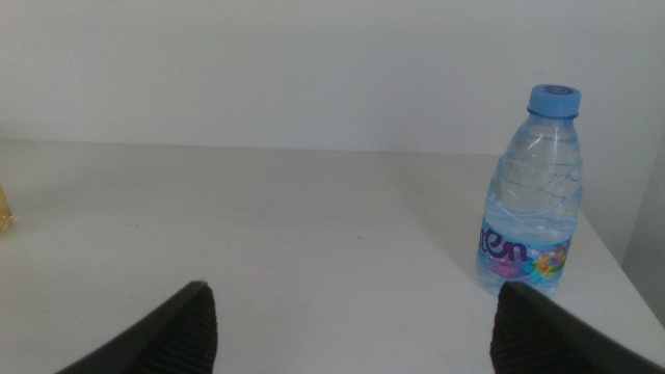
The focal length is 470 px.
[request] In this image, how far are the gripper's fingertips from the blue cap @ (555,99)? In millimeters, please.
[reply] Estimated at 247 mm.
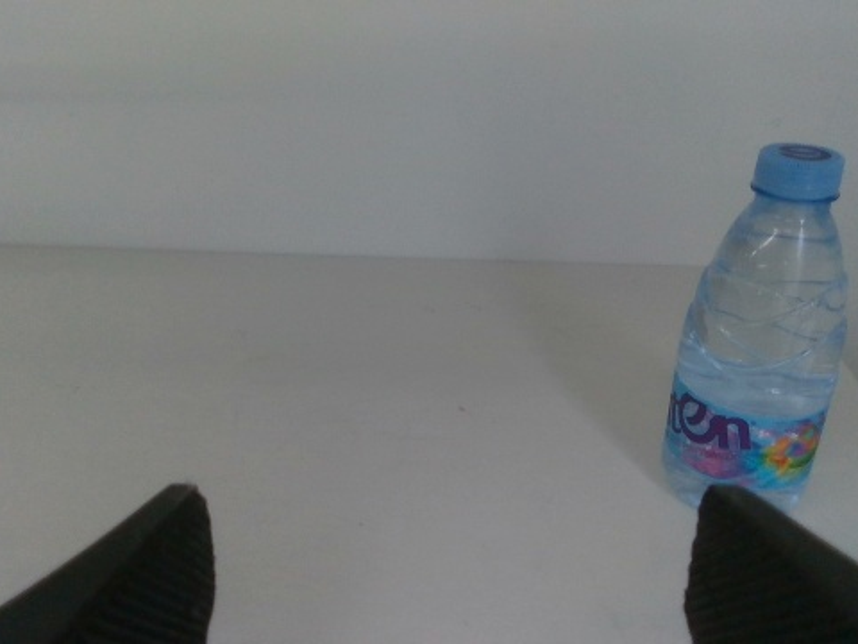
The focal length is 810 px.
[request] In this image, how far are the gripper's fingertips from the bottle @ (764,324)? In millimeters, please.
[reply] Estimated at 248 mm.
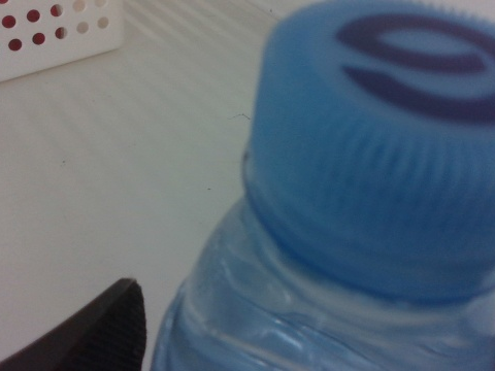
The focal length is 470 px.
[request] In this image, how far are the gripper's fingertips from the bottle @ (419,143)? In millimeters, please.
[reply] Estimated at 203 mm.
